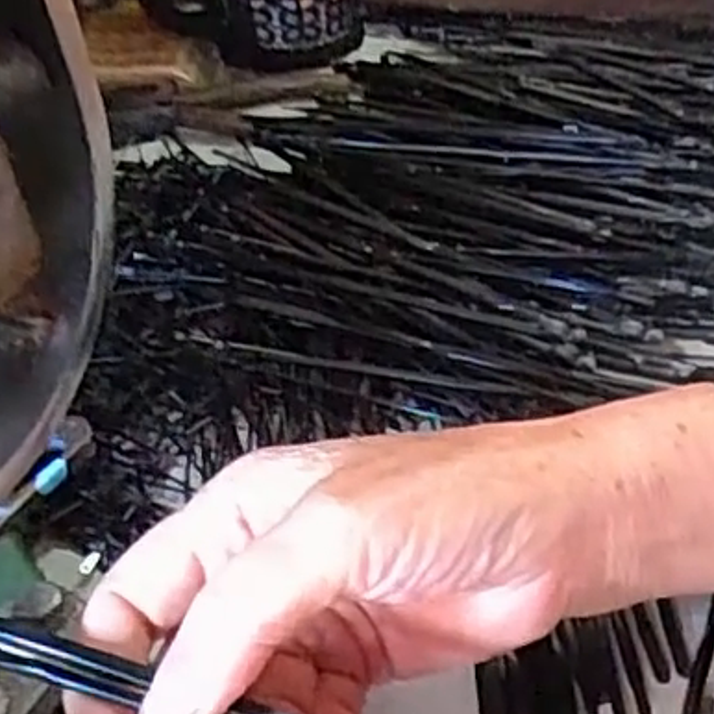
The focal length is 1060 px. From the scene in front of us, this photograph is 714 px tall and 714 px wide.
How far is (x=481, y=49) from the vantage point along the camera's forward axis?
1.904 ft

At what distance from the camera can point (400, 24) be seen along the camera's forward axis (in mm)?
639

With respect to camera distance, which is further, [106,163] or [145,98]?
[145,98]

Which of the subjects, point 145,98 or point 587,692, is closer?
point 587,692

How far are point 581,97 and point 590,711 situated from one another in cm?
33.2

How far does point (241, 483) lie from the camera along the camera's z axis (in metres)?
0.254

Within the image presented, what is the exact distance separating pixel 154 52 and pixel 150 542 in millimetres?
413

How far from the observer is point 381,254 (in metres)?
0.411

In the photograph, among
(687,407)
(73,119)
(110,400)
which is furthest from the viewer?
(110,400)

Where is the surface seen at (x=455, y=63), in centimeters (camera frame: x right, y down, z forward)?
(5.4, -15.6, 57.1)

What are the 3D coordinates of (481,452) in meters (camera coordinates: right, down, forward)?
(0.029, 0.022, 0.241)

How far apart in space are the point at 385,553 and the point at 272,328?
0.189m

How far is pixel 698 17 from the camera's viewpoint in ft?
1.865

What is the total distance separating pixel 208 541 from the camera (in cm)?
25.1

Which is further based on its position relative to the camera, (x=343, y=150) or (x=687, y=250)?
(x=343, y=150)

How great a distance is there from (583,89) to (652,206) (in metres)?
0.126

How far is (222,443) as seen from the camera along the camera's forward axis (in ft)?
1.249

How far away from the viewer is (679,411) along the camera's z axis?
0.867 feet

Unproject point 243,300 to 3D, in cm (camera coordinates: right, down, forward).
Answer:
(-4.3, -2.1, 41.5)

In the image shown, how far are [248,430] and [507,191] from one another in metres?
0.151

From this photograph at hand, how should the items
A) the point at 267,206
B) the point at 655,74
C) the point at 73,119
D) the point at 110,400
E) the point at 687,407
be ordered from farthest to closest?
the point at 655,74 → the point at 267,206 → the point at 110,400 → the point at 687,407 → the point at 73,119

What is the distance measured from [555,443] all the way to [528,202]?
0.203 m

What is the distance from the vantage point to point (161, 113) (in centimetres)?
56.5
